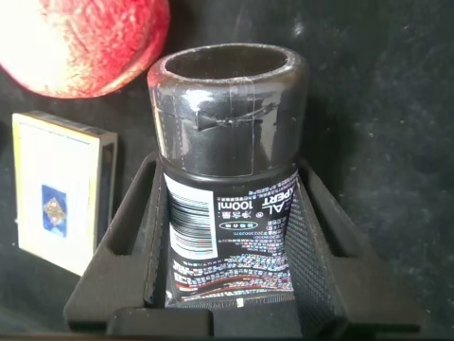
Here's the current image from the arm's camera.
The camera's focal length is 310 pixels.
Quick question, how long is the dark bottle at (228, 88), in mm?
It's 108 mm long.

